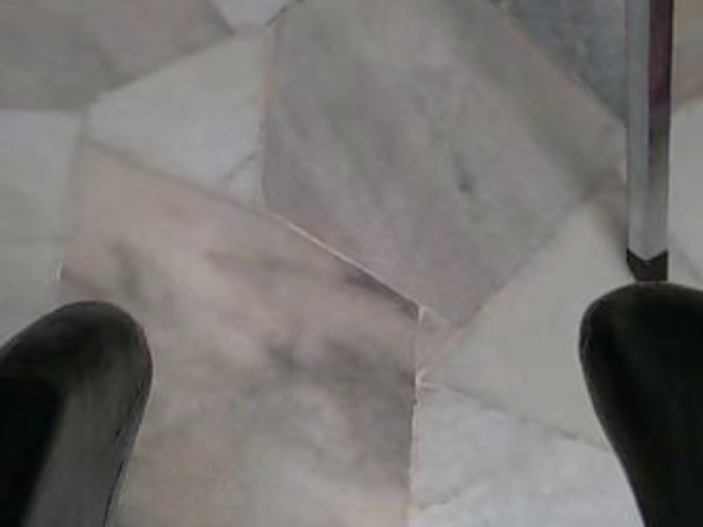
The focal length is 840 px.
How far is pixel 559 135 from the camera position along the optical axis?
0.758 meters

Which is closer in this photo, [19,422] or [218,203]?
[19,422]

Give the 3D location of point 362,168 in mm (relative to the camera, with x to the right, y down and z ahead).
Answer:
(9, -81, 741)

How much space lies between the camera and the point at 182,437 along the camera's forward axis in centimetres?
65.7

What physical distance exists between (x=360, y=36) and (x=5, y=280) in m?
0.390

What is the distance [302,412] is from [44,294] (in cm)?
24.8

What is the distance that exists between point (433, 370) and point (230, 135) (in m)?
0.274

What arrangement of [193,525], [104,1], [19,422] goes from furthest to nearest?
1. [104,1]
2. [193,525]
3. [19,422]

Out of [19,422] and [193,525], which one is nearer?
[19,422]

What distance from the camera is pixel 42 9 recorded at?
31.38 inches

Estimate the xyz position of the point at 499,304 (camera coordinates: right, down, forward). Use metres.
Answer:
(0.119, 0.035, 0.706)

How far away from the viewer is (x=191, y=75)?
30.34 inches

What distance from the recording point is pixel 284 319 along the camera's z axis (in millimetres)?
693

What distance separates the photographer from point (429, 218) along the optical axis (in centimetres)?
72.8

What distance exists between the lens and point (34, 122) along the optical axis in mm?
759

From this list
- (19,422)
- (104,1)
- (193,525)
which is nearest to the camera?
(19,422)

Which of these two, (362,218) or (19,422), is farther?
(362,218)

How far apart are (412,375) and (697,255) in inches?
10.06

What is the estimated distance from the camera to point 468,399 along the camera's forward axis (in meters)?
0.678

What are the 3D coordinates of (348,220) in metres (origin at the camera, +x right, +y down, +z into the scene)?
(-0.003, -0.036, 0.724)

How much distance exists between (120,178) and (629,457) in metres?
0.688

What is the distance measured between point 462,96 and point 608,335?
2.249 ft

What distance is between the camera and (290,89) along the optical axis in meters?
0.765
